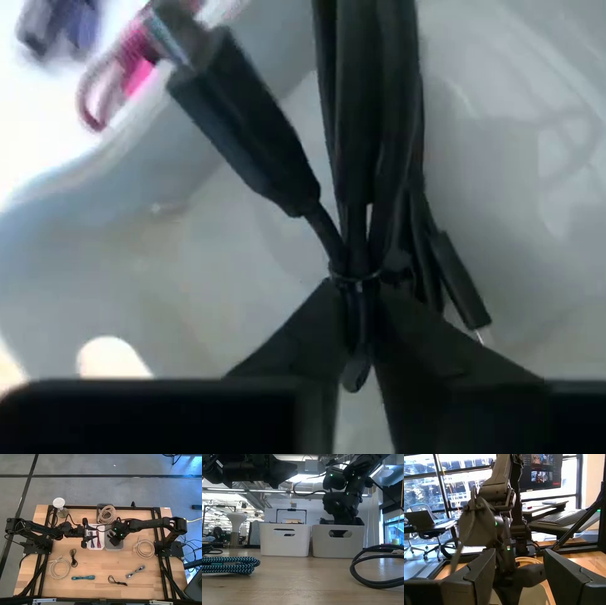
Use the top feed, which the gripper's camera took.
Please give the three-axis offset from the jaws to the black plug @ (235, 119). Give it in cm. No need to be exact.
Left 3 cm / up 5 cm / back 2 cm.
